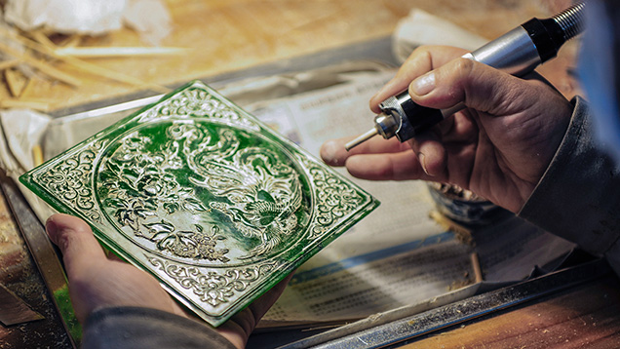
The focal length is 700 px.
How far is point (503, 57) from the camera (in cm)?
44.2
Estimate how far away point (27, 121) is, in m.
0.54
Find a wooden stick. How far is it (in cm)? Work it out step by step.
Position in the image: (118, 52)
Edge pixels: (54, 52), (188, 50)
Apparent span = sqrt((188 - 54)**2 + (52 - 50)**2) = 134 px
Physical span ~ 12.8 cm
Distance from the camera = focal length * physical span / apparent span = 700 * 12.8 / 134 = 66.9 cm
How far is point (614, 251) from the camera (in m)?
0.47
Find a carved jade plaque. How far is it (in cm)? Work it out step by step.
Position in the image: (202, 199)
Edge pixels: (32, 170), (354, 222)
Apparent span = sqrt((354 - 32)**2 + (222 - 170)**2) = 326 px
Physical span ~ 20.3 cm
Distance from the camera = focal length * physical span / apparent span = 700 * 20.3 / 326 = 43.6 cm
